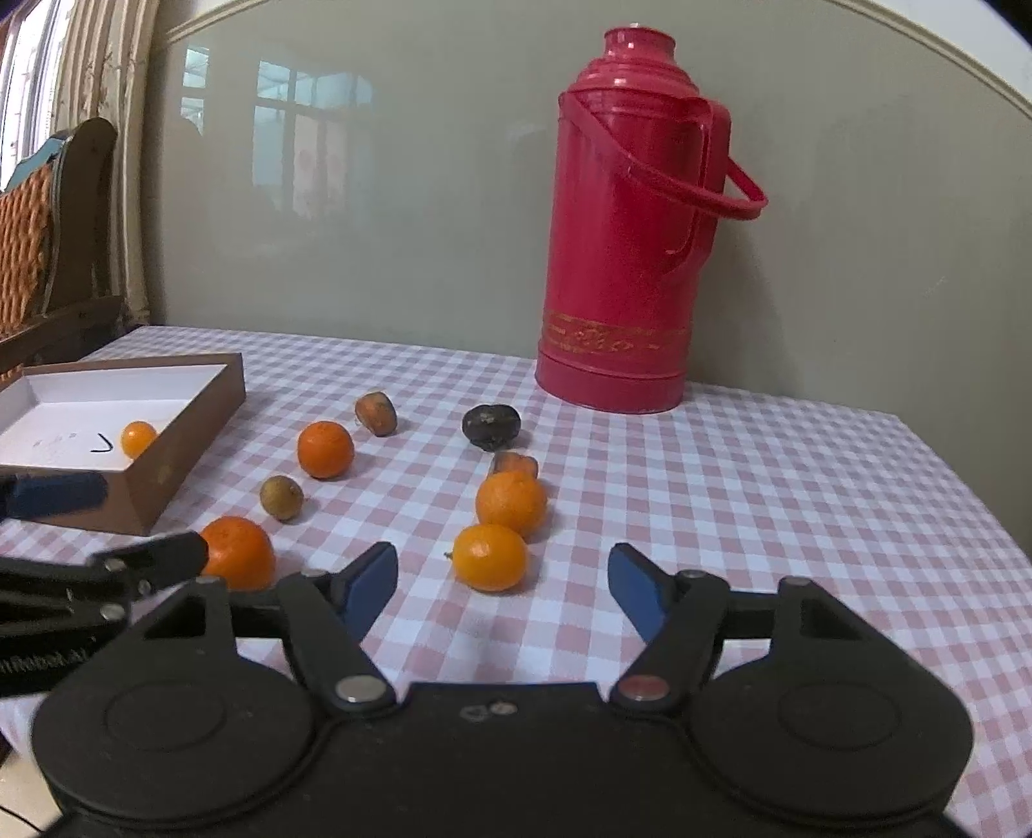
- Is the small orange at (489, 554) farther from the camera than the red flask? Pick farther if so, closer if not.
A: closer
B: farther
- A
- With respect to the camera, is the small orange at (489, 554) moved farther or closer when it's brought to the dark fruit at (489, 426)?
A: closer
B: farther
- B
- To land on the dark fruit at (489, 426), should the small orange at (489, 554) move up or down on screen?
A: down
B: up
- B
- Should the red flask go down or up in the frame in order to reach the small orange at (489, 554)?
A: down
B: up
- A
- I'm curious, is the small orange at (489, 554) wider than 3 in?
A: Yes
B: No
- B
